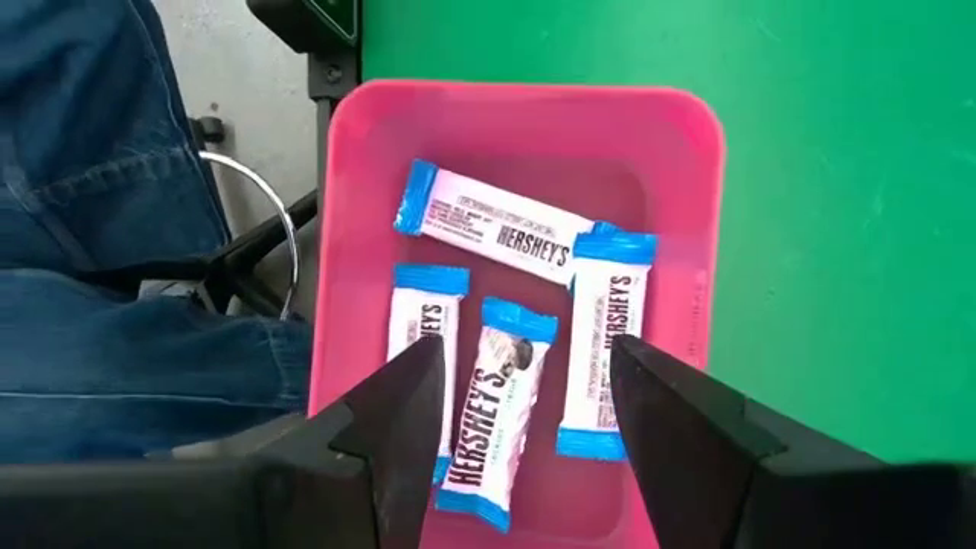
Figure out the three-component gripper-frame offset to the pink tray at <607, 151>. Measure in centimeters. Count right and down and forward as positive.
[3.9, -3.1, 11.2]
